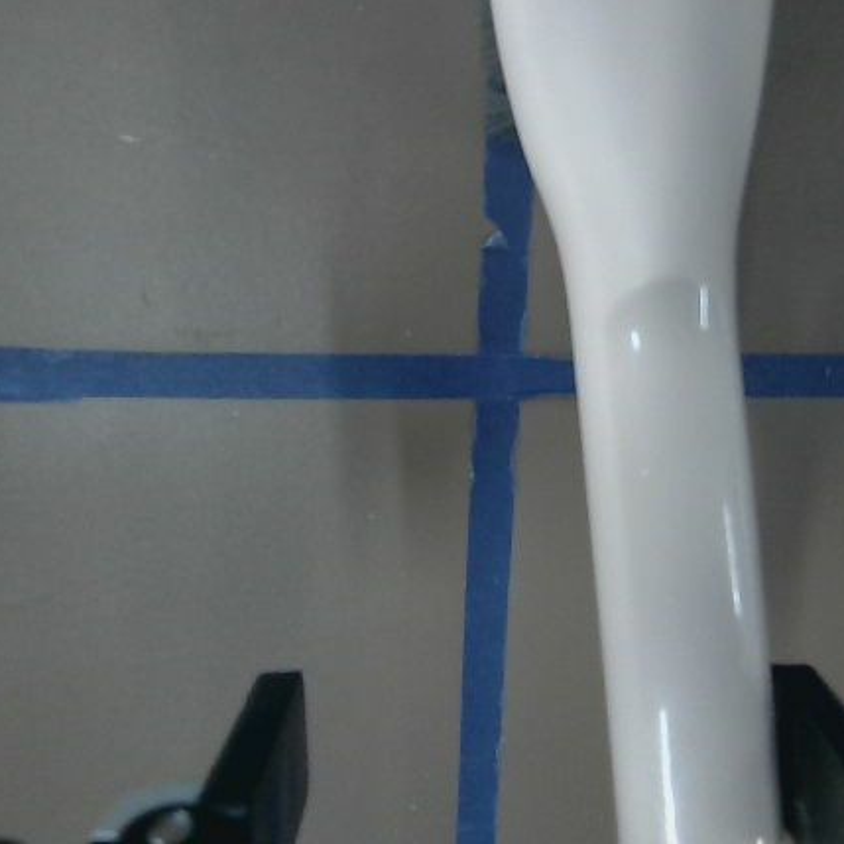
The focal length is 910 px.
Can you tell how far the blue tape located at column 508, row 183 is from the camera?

I'd say 0.176 m.

